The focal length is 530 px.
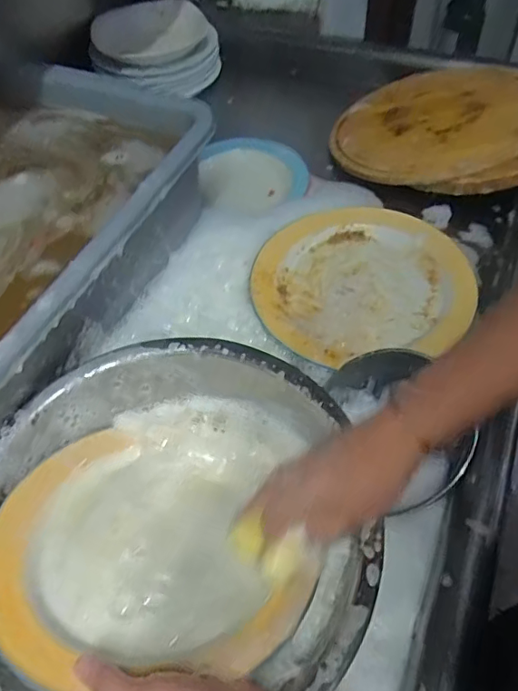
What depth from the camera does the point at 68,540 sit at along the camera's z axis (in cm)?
43.9

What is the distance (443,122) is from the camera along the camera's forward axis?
766 mm

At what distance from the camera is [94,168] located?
0.619 meters

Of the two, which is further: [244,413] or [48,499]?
[244,413]

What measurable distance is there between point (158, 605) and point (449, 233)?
54.4cm

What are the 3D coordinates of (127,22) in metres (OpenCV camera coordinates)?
(-0.219, -0.539, 0.872)

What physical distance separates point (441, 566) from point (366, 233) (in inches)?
15.99

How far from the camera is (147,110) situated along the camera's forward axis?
2.190ft

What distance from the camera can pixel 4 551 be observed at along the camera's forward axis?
426 millimetres

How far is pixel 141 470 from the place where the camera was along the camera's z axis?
1.629 ft

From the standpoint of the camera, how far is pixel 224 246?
689 millimetres

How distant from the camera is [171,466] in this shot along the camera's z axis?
50.0 cm

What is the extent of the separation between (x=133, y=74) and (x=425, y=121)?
0.478 metres

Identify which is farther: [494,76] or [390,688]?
[494,76]

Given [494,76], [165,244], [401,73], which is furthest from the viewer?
[401,73]

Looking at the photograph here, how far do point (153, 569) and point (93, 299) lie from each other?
0.258 m

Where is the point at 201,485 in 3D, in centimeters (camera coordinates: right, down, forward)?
(-5.2, 12.6, 48.9)

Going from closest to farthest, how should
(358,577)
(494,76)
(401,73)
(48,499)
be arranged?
1. (358,577)
2. (48,499)
3. (494,76)
4. (401,73)

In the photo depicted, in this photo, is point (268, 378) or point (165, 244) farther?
point (165, 244)

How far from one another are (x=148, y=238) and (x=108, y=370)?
6.61 inches

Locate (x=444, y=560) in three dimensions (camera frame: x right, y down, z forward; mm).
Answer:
(146, 169, 428)

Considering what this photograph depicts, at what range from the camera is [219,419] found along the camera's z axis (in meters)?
0.532

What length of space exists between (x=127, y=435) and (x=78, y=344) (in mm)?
102
